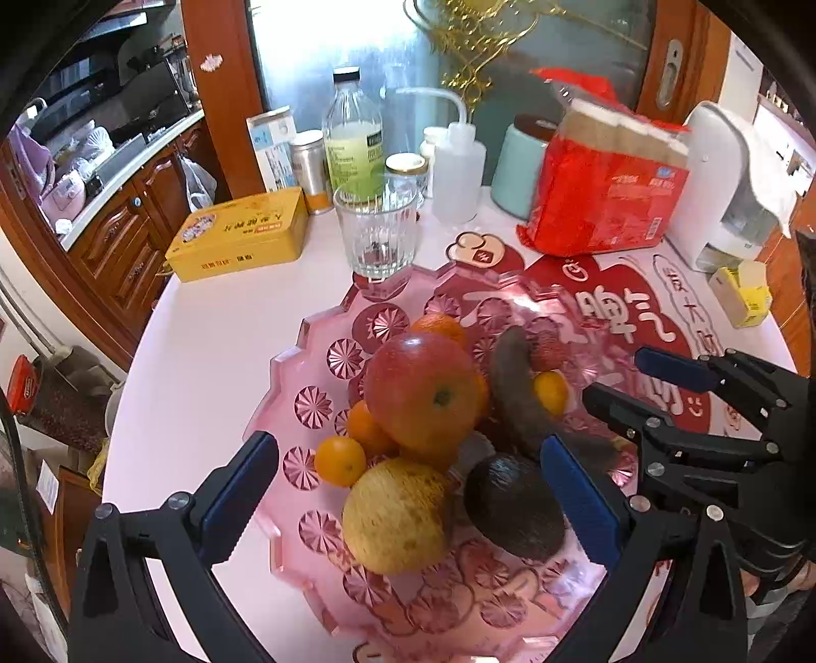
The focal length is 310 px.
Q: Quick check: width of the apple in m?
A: approximately 0.070 metres
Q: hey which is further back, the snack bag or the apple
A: the snack bag
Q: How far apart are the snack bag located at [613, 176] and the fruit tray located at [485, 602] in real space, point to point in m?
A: approximately 0.420 metres
